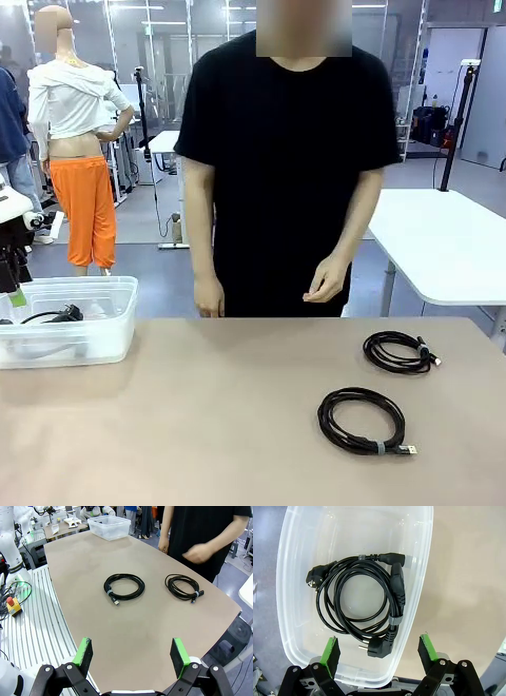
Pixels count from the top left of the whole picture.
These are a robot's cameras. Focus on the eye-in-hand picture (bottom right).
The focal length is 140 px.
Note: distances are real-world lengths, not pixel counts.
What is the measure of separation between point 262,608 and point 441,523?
6.308ft

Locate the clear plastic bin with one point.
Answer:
(360, 538)

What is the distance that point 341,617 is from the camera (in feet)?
0.916

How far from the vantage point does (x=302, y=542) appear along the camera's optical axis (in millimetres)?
212

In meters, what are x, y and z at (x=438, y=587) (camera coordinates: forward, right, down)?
(0.291, 0.127, -0.033)

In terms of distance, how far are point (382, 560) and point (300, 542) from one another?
0.491 ft

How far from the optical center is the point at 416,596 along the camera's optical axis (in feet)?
0.609

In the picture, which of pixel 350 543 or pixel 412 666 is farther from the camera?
pixel 412 666

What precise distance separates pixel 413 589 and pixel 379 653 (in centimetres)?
11.4

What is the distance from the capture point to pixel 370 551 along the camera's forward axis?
0.270 meters

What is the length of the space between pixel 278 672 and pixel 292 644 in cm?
228.2

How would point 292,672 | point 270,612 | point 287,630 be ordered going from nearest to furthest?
point 292,672 < point 287,630 < point 270,612

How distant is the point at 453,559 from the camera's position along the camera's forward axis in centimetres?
27.0

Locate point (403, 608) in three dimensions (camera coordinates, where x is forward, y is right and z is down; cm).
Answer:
(19.4, 3.4, 0.7)

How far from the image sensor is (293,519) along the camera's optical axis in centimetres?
16.6

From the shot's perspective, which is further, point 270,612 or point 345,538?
point 270,612

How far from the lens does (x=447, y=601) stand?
0.978ft

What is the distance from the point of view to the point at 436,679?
0.253 feet
